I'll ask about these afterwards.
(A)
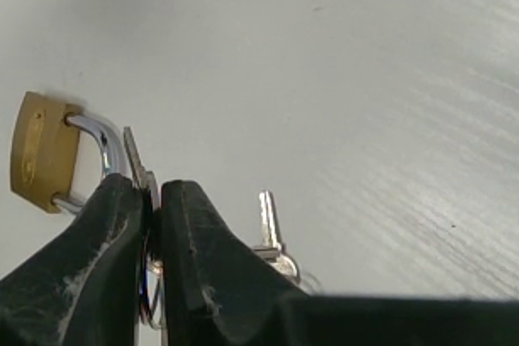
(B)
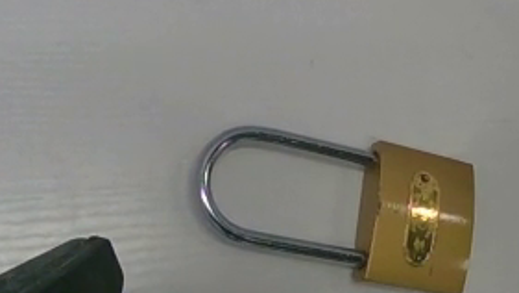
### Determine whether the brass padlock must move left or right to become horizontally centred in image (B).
left

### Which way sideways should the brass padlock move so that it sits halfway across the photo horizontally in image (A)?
right

